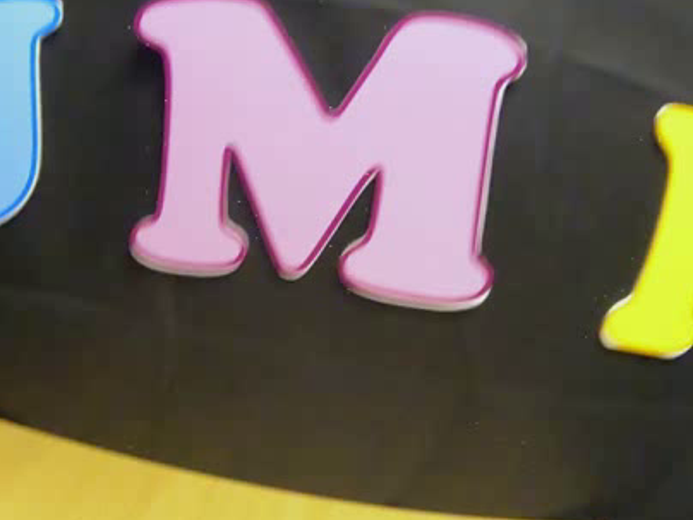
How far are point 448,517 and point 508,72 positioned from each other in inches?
23.63

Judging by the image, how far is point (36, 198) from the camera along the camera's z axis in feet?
1.753

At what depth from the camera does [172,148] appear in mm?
526

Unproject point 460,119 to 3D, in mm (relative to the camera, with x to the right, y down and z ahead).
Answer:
(126, -157, 537)

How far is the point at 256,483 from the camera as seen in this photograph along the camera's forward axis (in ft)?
2.153

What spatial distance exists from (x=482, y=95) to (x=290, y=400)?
433mm

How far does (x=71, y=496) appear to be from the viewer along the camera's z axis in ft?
1.709

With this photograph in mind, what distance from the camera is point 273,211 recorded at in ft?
1.800

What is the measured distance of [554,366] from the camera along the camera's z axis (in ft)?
2.045

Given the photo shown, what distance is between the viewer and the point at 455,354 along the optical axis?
0.609 metres

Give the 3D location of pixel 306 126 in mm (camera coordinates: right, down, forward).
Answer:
(-32, -148, 529)

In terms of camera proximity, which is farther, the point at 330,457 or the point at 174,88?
the point at 330,457

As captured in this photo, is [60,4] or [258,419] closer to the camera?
[60,4]

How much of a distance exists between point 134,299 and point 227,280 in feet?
0.365

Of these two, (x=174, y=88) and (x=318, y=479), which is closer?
(x=174, y=88)

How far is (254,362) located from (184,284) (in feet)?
0.423

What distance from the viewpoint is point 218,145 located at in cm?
52.8

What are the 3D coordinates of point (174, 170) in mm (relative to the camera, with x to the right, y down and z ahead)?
(-170, -105, 532)

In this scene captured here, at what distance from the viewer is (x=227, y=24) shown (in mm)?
499

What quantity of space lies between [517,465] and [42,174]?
28.29 inches

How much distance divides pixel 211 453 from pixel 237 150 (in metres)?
0.421
